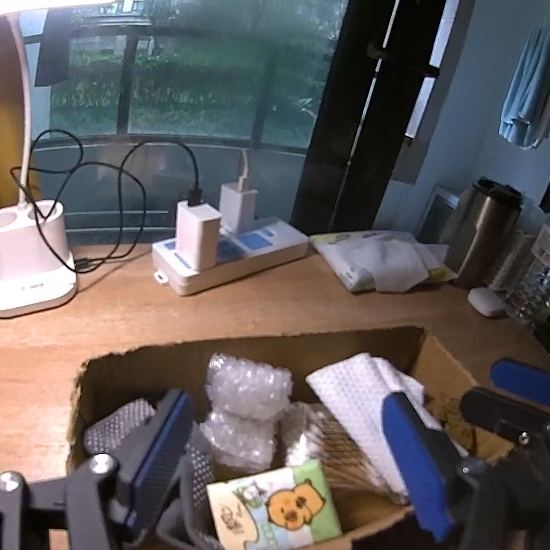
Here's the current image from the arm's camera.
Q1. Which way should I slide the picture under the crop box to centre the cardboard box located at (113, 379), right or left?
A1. Right

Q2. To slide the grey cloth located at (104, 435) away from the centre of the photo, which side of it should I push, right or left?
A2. Right

